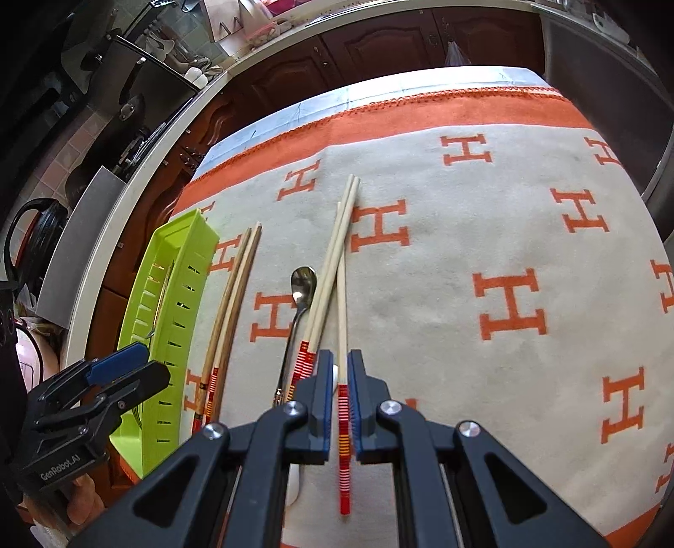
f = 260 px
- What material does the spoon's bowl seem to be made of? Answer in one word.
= Metal
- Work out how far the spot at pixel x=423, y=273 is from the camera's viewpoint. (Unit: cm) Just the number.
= 16.6
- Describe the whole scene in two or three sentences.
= A table in a kitchen is covered with a pale cloth that has an orange border and orange H-shaped motifs. Chopsticks, a spoon and a green slotted basket lie on it, with dark gripper jaws in the foreground. Brown cabinets and a counter with cookware are visible behind the table.
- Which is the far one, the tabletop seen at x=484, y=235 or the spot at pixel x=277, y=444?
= tabletop seen at x=484, y=235
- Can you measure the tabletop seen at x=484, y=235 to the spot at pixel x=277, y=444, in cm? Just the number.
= 17.3
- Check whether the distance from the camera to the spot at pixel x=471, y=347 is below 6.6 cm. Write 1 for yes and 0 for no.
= 0
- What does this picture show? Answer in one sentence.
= It shows a gripper over a cloth-covered kitchen table with chopsticks, a spoon and a green basket on it.
